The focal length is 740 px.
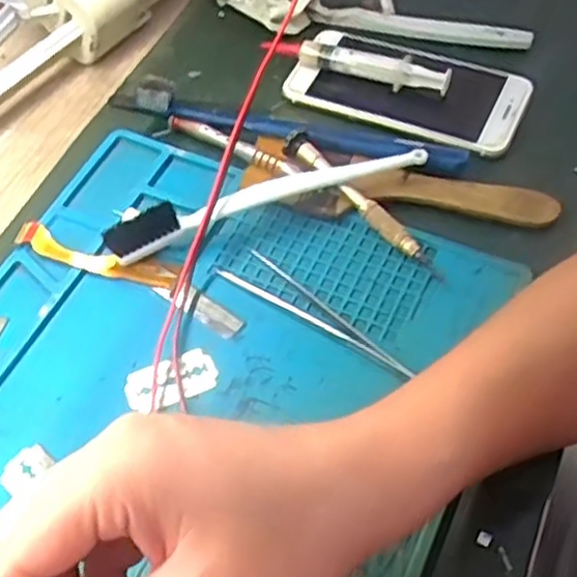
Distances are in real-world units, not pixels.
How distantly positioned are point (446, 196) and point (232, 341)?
14.2 cm

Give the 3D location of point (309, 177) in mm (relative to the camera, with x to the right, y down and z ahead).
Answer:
(10, -57, 390)

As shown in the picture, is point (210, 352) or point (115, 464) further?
point (210, 352)

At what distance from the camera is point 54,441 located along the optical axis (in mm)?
323

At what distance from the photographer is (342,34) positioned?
48.4 centimetres

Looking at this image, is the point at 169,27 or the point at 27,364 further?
the point at 169,27

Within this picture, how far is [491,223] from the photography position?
0.401 meters

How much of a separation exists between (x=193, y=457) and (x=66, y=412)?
5.89 inches

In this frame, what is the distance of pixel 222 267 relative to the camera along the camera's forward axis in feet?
1.246

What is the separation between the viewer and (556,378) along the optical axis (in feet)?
0.872

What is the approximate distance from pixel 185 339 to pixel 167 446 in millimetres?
155

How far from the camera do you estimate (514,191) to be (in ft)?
1.302

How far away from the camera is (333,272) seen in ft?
1.239

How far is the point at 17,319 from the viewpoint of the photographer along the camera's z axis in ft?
1.183

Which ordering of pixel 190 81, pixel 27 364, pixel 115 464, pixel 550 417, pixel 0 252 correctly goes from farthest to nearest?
pixel 190 81 → pixel 0 252 → pixel 27 364 → pixel 550 417 → pixel 115 464

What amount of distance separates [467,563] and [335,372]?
0.327 feet

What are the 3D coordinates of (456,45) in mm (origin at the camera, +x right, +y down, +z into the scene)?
(103, -149, 480)

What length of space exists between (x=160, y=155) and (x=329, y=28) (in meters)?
0.154

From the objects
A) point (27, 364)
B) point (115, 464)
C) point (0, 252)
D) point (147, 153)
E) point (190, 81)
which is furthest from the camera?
point (190, 81)

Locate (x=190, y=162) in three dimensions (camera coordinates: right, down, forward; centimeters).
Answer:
(-5.6, -7.1, 42.2)

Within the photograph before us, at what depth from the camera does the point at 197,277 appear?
14.81 inches

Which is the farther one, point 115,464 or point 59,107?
point 59,107

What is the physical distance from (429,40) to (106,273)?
25.4 cm
